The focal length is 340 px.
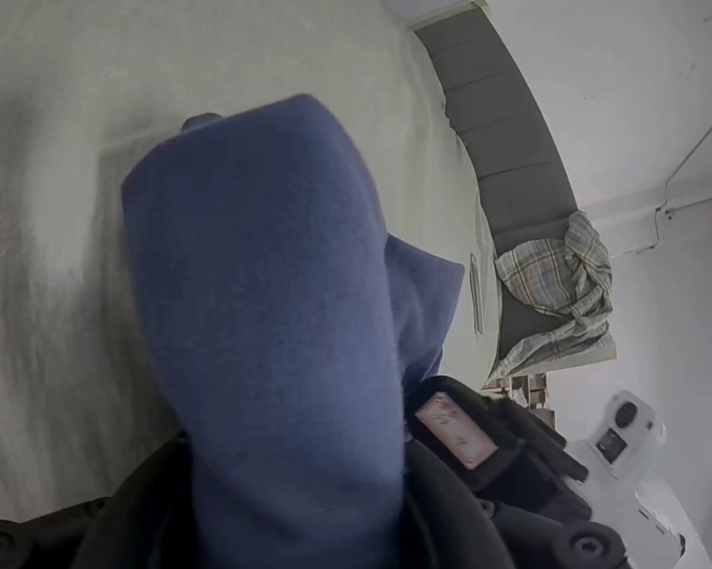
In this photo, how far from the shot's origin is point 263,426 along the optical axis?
57mm

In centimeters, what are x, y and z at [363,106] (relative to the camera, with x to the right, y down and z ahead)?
(1.2, -15.6, 27.3)

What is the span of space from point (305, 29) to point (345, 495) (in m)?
0.27

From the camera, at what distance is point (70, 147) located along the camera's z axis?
0.06 meters

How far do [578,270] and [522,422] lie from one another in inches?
28.96

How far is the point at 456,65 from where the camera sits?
91.3cm

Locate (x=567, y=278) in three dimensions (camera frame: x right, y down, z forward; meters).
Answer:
(0.521, -0.010, 0.738)

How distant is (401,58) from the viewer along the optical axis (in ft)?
1.63

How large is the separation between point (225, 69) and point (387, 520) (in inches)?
6.73

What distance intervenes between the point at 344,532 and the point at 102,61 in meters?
0.14

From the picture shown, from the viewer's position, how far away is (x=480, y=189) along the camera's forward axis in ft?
2.85

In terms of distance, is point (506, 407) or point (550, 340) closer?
point (506, 407)

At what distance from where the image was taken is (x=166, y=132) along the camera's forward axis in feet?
0.30

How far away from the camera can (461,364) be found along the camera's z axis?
47.4 cm

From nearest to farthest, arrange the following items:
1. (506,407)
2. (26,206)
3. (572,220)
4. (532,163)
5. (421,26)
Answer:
1. (26,206)
2. (506,407)
3. (572,220)
4. (532,163)
5. (421,26)

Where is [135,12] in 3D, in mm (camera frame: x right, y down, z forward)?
(-74, -101, 76)

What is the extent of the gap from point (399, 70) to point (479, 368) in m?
0.55

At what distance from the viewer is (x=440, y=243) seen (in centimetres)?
43.2

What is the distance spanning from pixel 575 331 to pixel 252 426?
848 mm

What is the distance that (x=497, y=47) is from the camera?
0.86m

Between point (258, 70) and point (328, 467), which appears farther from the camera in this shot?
point (258, 70)

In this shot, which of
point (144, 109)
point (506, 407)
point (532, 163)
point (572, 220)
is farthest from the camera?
point (532, 163)
